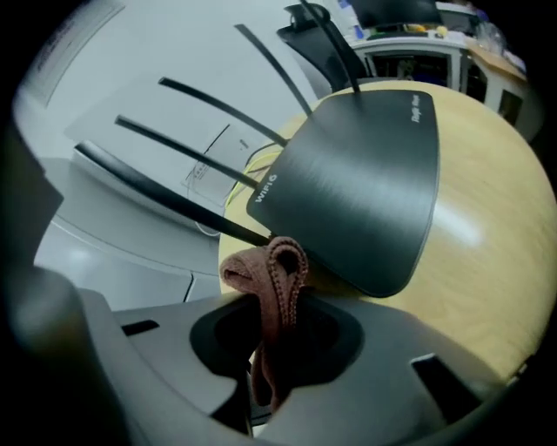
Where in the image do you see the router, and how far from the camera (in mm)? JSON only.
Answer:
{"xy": [361, 188], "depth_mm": 89}

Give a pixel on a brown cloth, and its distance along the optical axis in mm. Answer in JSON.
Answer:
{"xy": [271, 270], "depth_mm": 85}

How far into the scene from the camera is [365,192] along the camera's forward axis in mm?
87

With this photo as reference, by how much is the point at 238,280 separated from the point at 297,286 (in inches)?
1.68

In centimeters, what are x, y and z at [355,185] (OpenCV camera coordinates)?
(6.0, -2.7, 9.3)

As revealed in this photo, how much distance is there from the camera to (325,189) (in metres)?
0.108

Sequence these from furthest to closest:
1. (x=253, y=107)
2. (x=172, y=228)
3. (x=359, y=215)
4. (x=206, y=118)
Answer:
(x=172, y=228)
(x=253, y=107)
(x=206, y=118)
(x=359, y=215)

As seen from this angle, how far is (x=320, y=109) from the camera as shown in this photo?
17.0 centimetres

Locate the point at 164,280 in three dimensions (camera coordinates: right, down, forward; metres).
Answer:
(-0.316, 0.167, 0.273)

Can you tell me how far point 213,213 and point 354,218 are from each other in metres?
0.106

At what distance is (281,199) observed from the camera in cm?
13.3

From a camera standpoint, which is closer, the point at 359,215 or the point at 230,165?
the point at 359,215

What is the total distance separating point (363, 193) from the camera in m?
0.087

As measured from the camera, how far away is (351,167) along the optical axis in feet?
0.332

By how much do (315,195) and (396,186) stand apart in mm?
64

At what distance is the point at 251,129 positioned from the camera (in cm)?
50.6

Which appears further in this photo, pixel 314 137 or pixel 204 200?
pixel 204 200

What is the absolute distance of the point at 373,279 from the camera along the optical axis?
0.202ft

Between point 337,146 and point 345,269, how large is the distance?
119mm
